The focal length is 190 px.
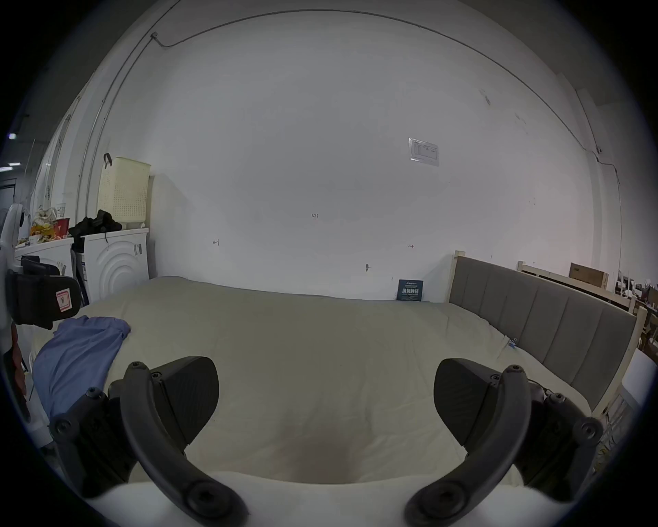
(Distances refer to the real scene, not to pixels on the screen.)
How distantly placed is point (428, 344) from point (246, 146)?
1446mm

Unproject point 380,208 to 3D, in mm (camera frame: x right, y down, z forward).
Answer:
(312, -332, 1115)

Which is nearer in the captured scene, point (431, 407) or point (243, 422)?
point (243, 422)

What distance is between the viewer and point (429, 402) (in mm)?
359

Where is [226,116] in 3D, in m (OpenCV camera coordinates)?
(-0.723, -1.039, 0.988)

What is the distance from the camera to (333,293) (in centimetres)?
119.5

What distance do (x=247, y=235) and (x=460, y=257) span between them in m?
1.357

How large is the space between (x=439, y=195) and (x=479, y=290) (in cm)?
65.6

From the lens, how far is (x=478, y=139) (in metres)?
1.001

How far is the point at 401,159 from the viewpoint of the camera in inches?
41.77

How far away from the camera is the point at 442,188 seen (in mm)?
1087

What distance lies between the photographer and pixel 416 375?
1.525 ft

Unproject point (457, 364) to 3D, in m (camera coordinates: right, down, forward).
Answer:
(0.059, 0.047, 0.070)

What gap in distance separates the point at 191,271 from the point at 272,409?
1.221 metres

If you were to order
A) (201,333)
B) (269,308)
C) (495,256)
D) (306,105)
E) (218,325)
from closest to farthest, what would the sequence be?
(201,333) → (218,325) → (269,308) → (306,105) → (495,256)

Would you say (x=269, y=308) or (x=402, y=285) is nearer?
(x=269, y=308)

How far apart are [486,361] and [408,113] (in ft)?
4.783

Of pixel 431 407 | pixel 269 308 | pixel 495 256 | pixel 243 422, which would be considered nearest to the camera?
pixel 243 422

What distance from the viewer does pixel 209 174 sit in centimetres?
106.2

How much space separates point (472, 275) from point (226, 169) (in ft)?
5.370

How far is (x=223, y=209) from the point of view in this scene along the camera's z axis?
1.105m

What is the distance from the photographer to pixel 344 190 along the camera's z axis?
1097mm
